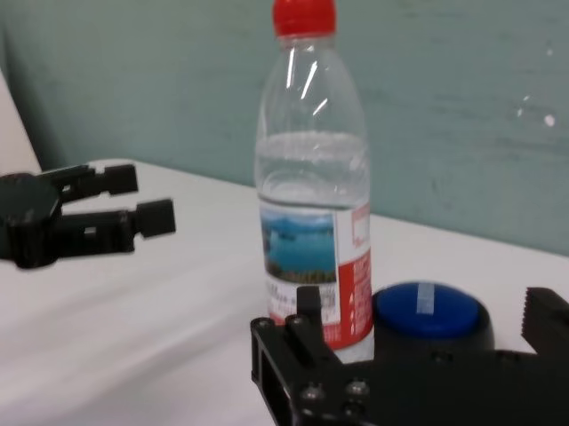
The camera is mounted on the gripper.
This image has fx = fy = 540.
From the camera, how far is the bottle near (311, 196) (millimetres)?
Roughly 270 mm.
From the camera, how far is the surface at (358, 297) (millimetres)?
Roughly 300 mm.
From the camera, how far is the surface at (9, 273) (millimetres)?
Roughly 520 mm.
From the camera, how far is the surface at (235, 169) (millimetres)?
Roughly 772 mm.
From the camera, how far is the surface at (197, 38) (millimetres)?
Roughly 740 mm.
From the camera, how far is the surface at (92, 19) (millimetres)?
Roughly 896 mm.
